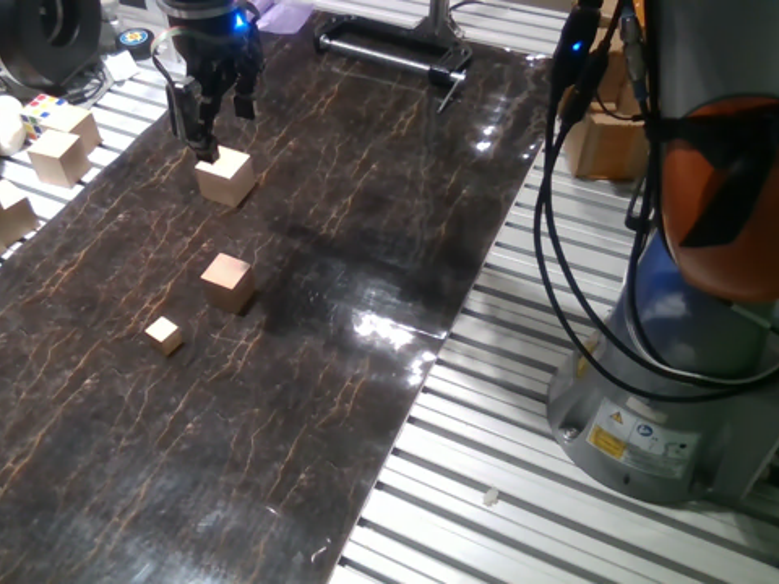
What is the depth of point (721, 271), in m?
0.503
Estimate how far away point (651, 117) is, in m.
0.515
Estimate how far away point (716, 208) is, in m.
0.487
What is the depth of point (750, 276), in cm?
49.4
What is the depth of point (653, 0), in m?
0.481
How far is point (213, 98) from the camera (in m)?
0.760
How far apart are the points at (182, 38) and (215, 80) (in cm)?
5.7
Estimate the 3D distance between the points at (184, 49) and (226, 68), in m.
0.061
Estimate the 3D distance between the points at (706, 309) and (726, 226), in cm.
7.1
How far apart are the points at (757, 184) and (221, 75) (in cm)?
49.5
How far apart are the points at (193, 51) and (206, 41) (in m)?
0.018
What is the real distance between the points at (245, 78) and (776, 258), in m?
0.538
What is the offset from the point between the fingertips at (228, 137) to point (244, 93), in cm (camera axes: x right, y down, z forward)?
1.9, -4.8, -0.3
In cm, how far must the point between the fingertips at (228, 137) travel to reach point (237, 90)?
5.3
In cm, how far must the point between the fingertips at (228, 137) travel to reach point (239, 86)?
5.7
